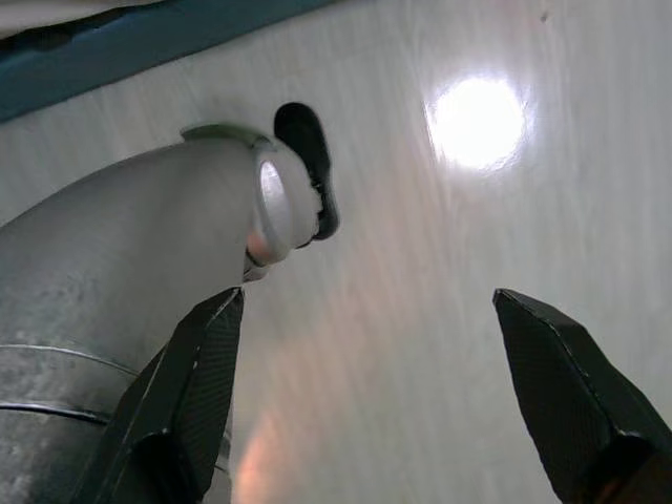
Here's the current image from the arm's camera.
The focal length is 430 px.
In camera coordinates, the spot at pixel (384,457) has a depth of 698 mm.
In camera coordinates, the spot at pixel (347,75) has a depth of 563 mm.
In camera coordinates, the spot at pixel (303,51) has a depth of 558 mm.
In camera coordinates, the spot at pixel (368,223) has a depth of 610 mm.
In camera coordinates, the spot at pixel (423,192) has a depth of 593 mm.
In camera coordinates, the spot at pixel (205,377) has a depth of 80 mm.
